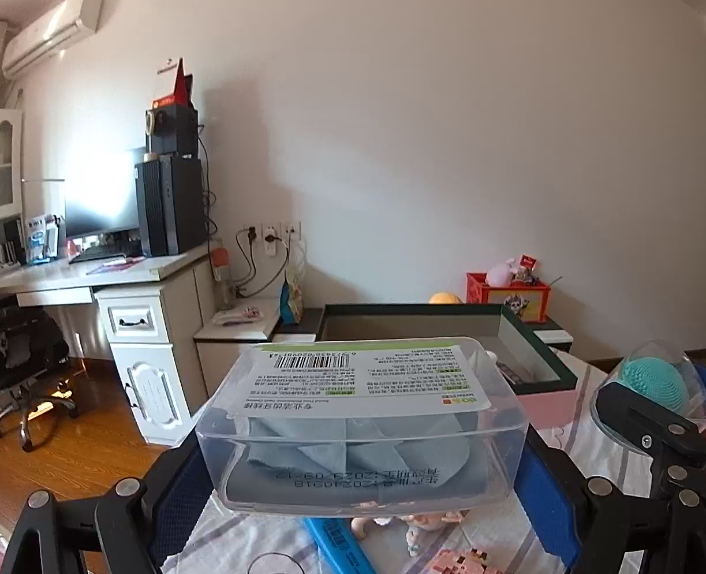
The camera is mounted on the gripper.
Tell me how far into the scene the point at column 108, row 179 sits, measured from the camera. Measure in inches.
About 50.6 inches
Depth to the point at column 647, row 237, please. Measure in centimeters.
About 146.2 centimeters
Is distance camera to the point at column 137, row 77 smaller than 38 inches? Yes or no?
No
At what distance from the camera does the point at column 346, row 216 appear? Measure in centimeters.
About 148.0 centimeters
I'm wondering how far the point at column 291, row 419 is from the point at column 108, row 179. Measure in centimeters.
About 170.9 centimeters
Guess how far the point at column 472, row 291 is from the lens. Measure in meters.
About 1.458 meters
